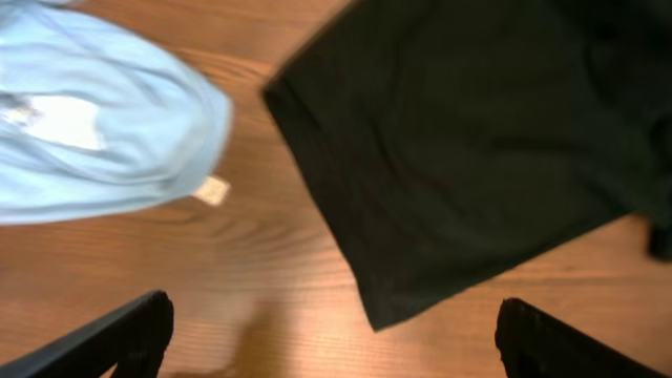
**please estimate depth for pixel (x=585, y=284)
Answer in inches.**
around 16.5 inches

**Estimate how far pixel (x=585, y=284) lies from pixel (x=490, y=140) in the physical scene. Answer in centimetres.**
around 22.5 centimetres

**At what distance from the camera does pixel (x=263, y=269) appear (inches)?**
around 14.8 inches

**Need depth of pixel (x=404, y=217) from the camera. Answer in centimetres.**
around 38.1 centimetres

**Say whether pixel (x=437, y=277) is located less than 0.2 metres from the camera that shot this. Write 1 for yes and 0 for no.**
0

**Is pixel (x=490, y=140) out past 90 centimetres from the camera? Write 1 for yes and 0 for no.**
0

